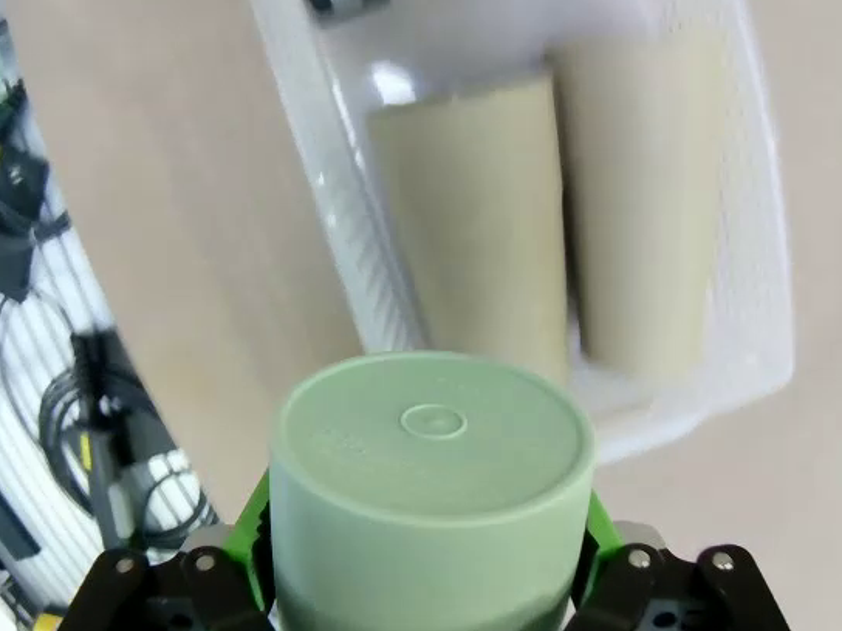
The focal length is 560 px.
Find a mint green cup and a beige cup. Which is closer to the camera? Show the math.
Mint green cup: pixel (434, 474), depth ≈ 9.0 cm
Beige cup: pixel (471, 177), depth ≈ 20.9 cm
Comparison: 9.0 < 20.9
Answer: mint green cup
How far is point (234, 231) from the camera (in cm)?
31.3
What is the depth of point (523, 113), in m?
0.206
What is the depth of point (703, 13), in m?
0.264
